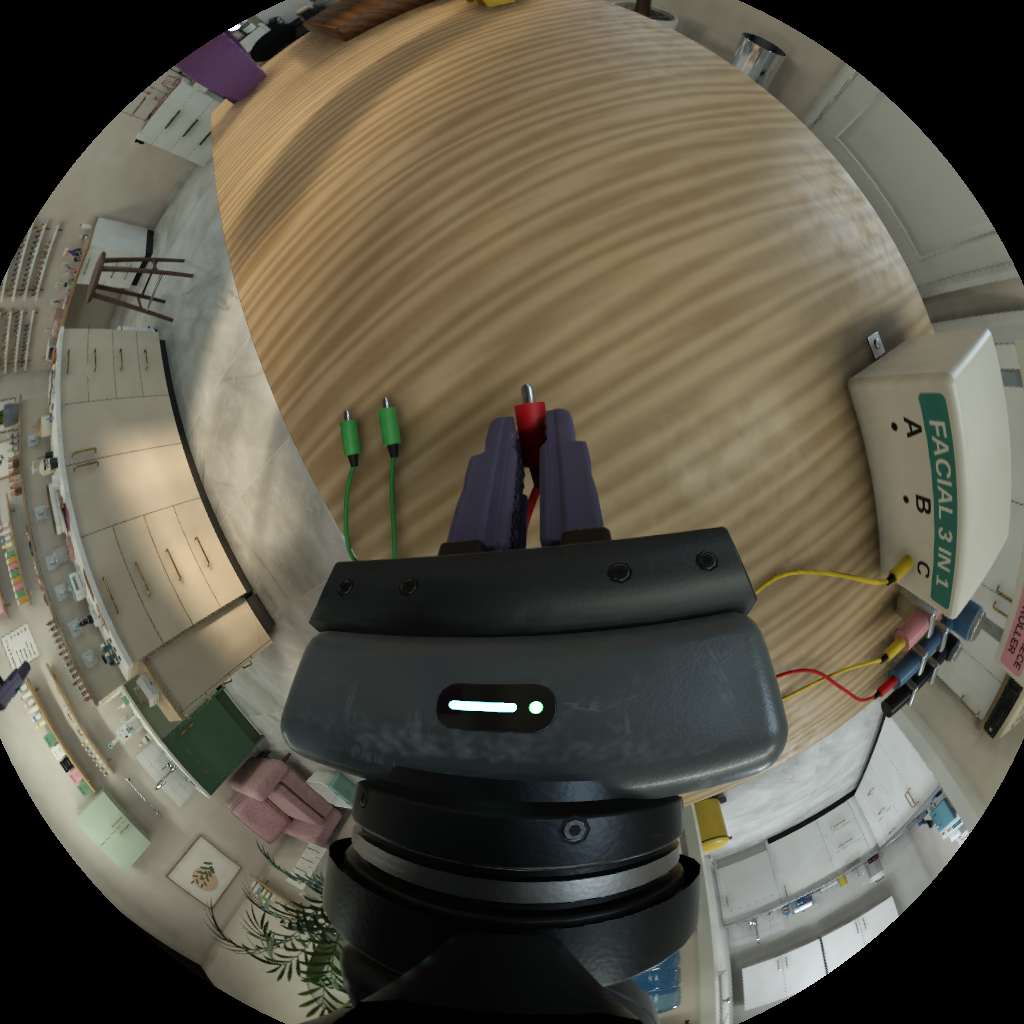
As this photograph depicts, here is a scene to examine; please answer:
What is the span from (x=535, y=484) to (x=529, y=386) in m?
0.044

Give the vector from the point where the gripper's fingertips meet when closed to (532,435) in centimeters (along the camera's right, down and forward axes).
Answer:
(-0.1, 0.0, -0.7)

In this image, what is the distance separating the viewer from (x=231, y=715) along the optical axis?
1.899 metres

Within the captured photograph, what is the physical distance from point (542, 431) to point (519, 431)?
0.034 ft

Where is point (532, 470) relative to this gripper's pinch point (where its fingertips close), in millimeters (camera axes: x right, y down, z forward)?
(-1, 14, 0)

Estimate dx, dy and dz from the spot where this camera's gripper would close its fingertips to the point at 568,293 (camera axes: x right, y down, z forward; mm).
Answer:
(30, -123, 53)

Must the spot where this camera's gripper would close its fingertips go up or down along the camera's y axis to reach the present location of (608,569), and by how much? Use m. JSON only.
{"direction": "down", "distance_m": 0.043}

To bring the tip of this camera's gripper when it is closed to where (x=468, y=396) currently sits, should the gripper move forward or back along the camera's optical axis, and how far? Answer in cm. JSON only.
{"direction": "forward", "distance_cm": 8.3}

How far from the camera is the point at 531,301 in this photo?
0.685 feet

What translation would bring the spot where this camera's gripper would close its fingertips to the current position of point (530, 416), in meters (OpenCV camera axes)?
(-0.002, -0.008, -0.009)

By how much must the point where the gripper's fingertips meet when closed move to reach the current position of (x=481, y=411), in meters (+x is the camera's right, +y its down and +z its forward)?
(-0.032, -0.040, 0.085)

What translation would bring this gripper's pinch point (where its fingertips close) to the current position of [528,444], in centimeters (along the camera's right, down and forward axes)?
(-0.3, 0.3, -0.6)

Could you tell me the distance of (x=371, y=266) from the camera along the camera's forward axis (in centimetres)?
21.6

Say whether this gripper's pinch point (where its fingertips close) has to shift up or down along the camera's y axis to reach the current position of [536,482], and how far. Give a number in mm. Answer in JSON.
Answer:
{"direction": "down", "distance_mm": 19}

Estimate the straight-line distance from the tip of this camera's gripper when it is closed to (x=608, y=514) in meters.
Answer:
0.112

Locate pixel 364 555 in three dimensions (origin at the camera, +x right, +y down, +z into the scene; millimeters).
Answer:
(-132, 39, 281)

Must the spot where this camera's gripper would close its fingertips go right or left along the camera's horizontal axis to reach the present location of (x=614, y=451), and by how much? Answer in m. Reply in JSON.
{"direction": "right", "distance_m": 0.062}

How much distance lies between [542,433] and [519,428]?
0.010 meters

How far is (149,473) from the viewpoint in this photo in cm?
101.3

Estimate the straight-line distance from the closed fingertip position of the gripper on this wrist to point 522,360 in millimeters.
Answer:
103
